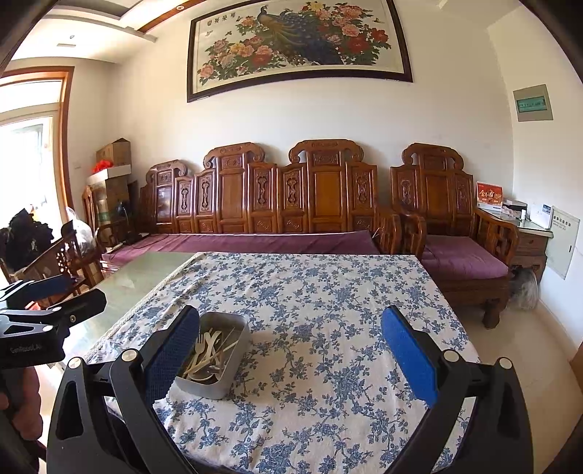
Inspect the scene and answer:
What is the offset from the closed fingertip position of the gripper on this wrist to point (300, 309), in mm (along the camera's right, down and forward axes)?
(27, 138, 470)

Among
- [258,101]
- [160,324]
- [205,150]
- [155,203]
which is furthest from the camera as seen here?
[155,203]

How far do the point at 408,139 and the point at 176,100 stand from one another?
1974 millimetres

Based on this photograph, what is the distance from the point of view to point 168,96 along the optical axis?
4.972ft

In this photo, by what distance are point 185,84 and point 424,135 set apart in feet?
6.658

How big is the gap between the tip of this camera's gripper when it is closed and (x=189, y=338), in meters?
0.061

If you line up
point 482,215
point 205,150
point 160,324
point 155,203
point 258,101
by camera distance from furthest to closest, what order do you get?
point 155,203
point 205,150
point 258,101
point 482,215
point 160,324

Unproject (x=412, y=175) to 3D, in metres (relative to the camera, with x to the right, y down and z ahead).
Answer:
(0.861, -0.494, 1.359)

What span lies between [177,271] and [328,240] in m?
0.904

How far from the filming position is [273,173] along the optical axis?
1563mm

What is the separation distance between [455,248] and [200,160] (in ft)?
6.515

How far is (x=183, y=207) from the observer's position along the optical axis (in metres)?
1.756

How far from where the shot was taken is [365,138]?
1401 millimetres

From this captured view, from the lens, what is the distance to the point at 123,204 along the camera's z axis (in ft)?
5.232

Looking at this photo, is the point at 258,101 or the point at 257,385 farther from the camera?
the point at 258,101

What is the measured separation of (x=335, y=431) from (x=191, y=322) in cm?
33.5

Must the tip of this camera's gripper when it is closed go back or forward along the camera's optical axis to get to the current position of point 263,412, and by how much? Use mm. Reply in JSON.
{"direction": "forward", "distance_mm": 186}

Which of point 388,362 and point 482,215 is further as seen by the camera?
point 482,215

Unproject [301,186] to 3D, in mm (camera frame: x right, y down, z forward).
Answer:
(81, -414, 1534)

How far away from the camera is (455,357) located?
0.063 metres

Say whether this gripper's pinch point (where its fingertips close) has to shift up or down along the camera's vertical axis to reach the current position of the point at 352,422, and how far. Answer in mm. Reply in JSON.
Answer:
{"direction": "down", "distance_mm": 260}

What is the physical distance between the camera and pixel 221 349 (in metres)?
0.461

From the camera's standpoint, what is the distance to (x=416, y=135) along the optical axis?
1.302 m

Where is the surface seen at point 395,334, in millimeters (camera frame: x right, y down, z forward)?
(53, 45, 98)

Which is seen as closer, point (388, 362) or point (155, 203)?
point (388, 362)

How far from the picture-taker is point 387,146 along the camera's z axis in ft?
4.540

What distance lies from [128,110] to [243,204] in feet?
5.964
